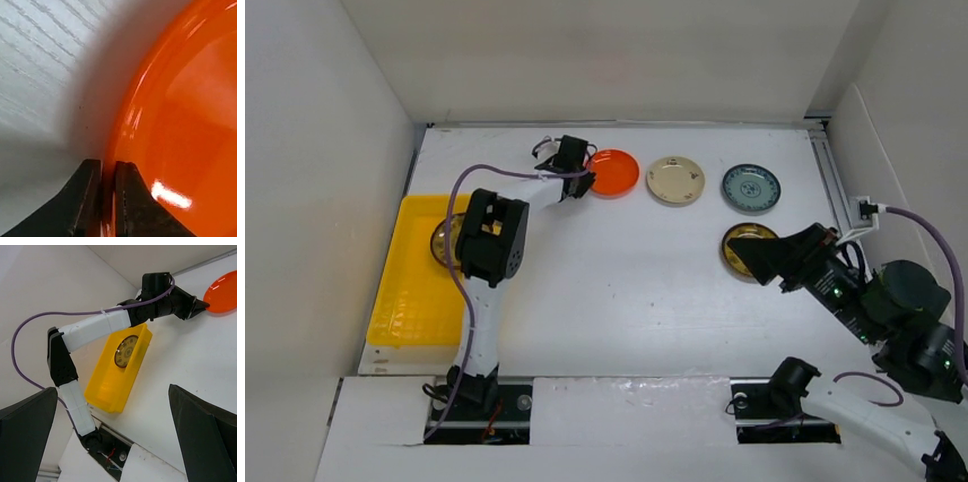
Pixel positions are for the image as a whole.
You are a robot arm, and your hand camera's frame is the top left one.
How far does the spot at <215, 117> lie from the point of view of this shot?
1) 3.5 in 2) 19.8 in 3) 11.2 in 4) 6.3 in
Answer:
4)
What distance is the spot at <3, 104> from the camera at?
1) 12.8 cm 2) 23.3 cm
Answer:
1)
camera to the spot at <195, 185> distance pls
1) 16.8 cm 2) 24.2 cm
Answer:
1)
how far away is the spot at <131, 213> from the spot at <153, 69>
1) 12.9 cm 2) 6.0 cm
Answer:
2)
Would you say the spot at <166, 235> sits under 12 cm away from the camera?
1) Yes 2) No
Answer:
1)
